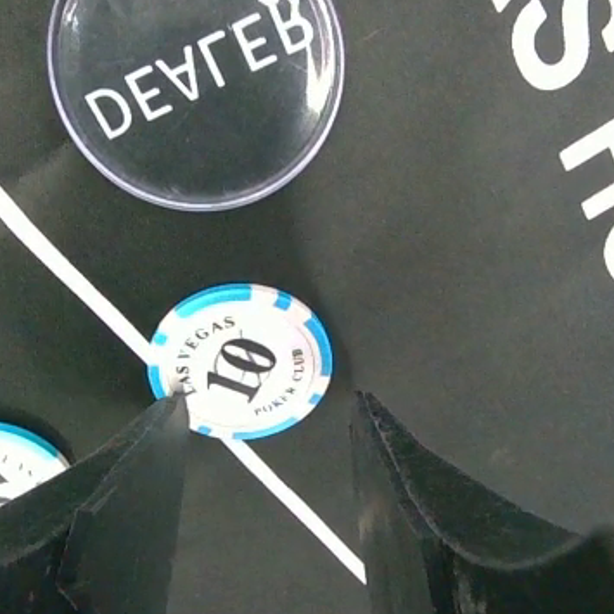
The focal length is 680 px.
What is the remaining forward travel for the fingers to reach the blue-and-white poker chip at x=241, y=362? 0.7 centimetres
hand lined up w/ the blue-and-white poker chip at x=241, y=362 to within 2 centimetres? yes
